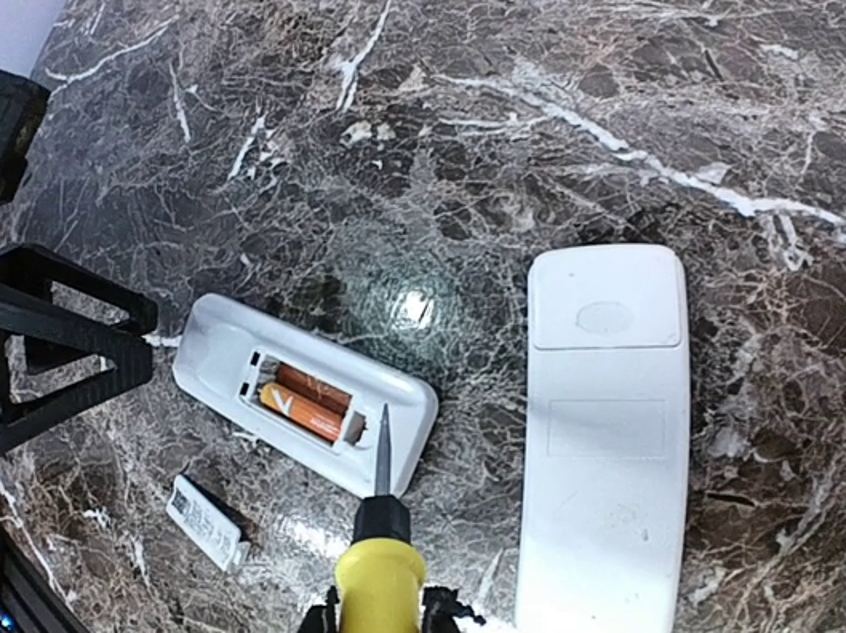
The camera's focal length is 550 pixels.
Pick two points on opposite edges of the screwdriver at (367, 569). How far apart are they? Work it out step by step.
Real span ~ 1.8 cm
Edges: (336, 569), (424, 569)
Apparent span = 424 - 336 = 88 px
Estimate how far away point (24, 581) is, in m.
0.34
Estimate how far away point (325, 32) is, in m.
0.26
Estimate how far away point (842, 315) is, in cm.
13.9
